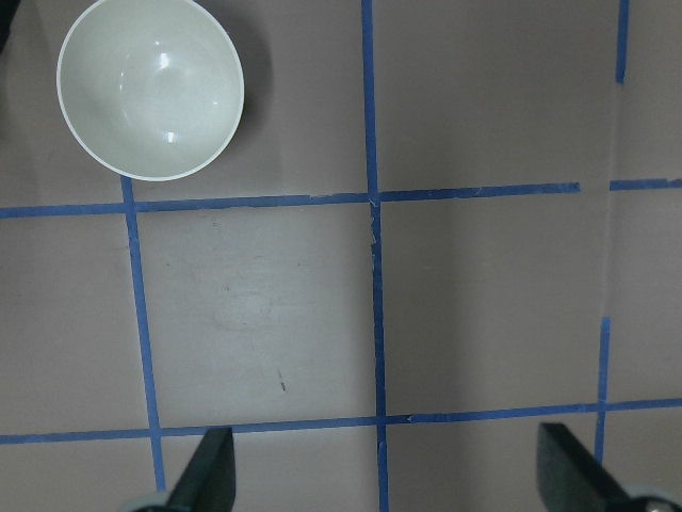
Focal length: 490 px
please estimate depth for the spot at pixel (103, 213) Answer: About 18.9 inches
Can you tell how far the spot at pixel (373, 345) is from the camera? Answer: About 20.2 inches
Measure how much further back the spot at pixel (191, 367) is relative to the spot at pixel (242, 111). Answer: About 3.4 inches
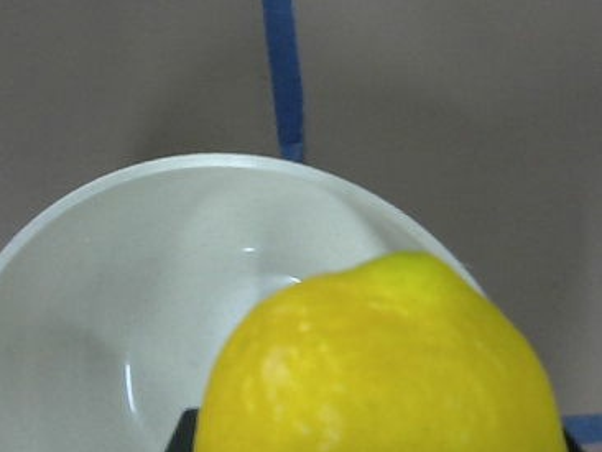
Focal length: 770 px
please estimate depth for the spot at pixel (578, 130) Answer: About 9.5 inches
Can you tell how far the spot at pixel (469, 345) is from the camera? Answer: About 5.3 inches
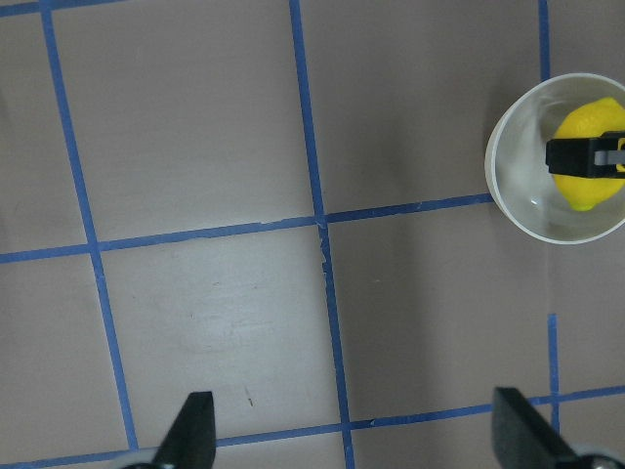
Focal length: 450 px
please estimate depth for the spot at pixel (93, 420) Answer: About 19.8 inches
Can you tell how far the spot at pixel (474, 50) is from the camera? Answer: About 17.7 inches
